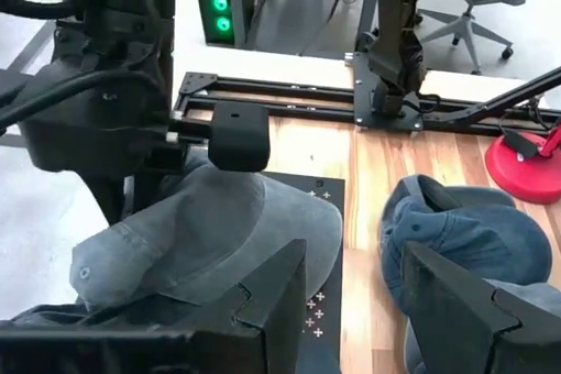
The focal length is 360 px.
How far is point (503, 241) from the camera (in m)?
0.48
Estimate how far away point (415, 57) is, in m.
0.56
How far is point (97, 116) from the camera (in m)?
0.18
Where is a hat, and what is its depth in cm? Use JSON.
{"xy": [179, 252], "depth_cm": 25.9}
